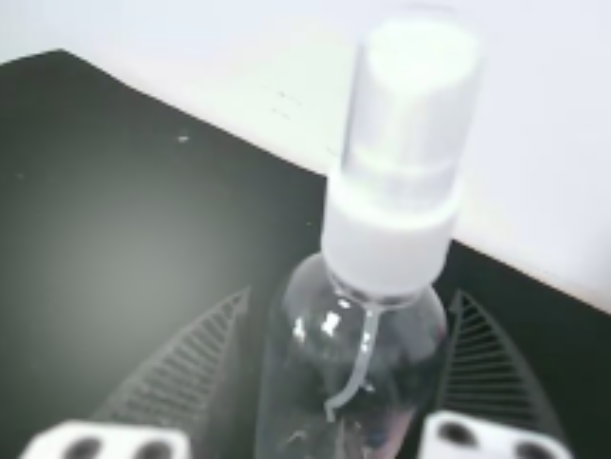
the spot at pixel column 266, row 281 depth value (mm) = 222
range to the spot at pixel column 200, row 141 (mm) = 301
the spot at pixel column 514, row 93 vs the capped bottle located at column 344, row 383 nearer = capped bottle located at column 344, row 383
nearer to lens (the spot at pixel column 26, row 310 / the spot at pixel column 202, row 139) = spot at pixel column 26, row 310
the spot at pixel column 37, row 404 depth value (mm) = 168
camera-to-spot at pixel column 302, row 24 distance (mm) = 266
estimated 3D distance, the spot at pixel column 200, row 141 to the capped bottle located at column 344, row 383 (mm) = 234
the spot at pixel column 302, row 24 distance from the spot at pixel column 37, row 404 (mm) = 239
